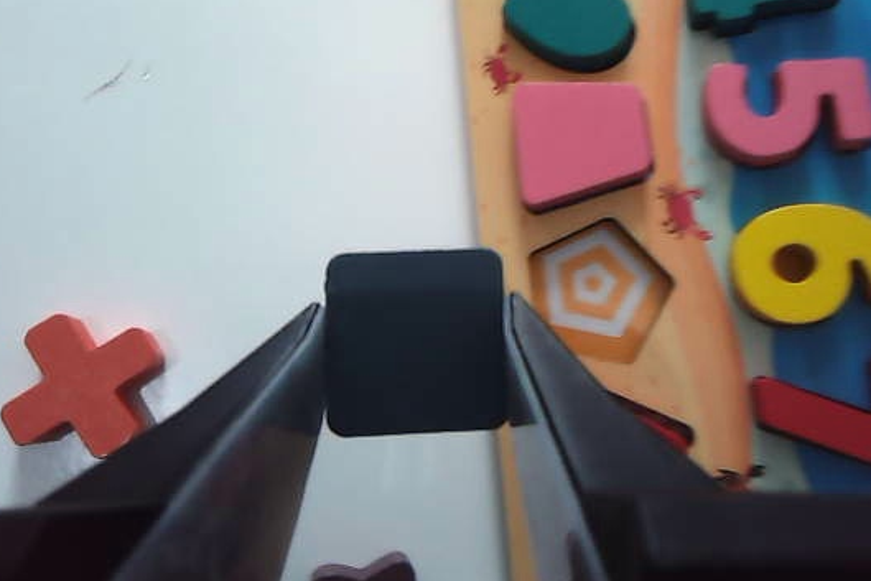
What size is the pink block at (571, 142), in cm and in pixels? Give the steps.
True size ≈ 3.6 cm
Opposite edges: (516, 149), (649, 133)
Size in the image = √((649 - 516)² + (149 - 133)²) = 134 px
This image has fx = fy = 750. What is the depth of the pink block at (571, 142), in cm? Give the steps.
Distance = focal length · true size / size in the image = 750 · 3.6 / 134 = 20.1 cm
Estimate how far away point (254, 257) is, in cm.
20.8
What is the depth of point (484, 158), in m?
0.22
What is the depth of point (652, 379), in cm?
19.8
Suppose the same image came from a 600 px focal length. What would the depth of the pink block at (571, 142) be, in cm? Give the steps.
Distance = focal length · true size / size in the image = 600 · 3.6 / 134 = 16.1 cm
